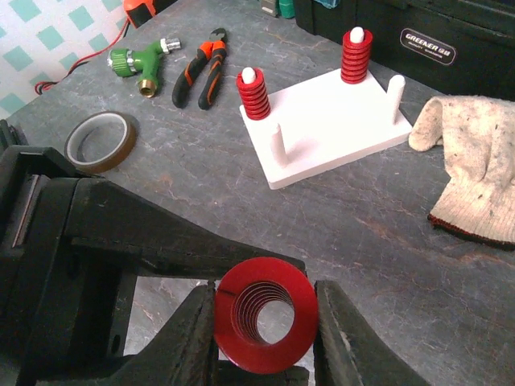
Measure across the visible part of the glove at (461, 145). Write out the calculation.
Real size: about 11.9 cm
Opposite edges: (461, 96), (461, 235)
Apparent size = 235 - 96 = 139 px
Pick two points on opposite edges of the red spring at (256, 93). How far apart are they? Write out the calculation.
Real size: about 2.7 cm
Opposite edges: (241, 98), (266, 91)
Apparent size = sqrt((266 - 241)^2 + (98 - 91)^2) = 26 px
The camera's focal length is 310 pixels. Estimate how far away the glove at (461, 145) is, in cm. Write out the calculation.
Distance from the camera = focal length * real size / apparent size = 310 * 11.9 / 139 = 26.5 cm
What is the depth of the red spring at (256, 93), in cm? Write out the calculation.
Distance from the camera = focal length * real size / apparent size = 310 * 2.7 / 26 = 32.2 cm
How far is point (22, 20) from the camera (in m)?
0.462
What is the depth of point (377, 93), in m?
0.341
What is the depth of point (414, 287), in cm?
25.8
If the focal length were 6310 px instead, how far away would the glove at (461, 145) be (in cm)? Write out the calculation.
Distance from the camera = focal length * real size / apparent size = 6310 * 11.9 / 139 = 540.2 cm
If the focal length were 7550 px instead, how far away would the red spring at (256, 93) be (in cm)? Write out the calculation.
Distance from the camera = focal length * real size / apparent size = 7550 * 2.7 / 26 = 784.0 cm
